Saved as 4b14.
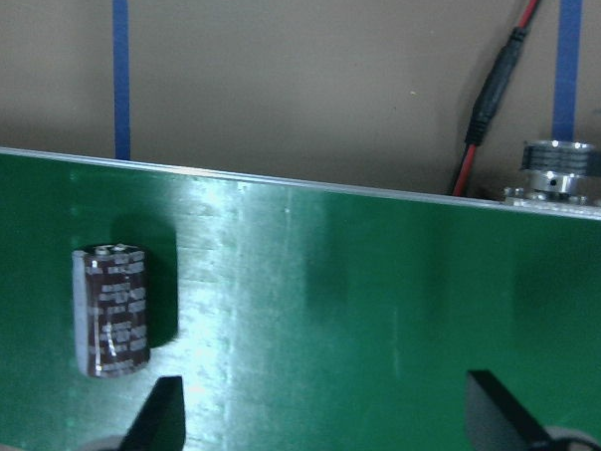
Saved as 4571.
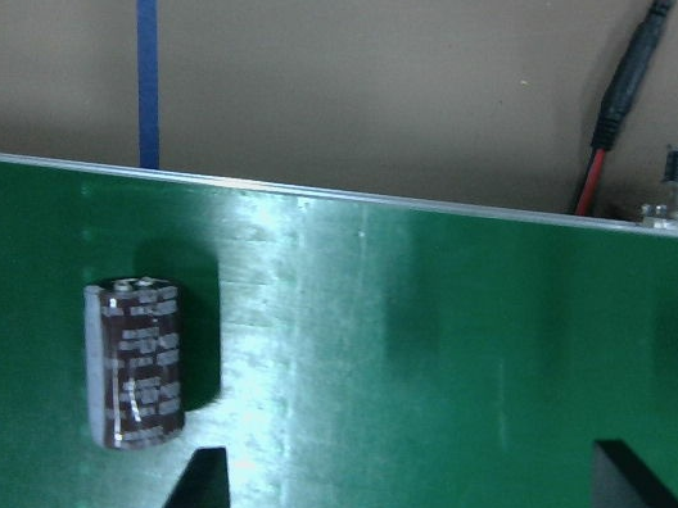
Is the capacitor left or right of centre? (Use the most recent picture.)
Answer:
left
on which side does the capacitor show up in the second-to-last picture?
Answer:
left
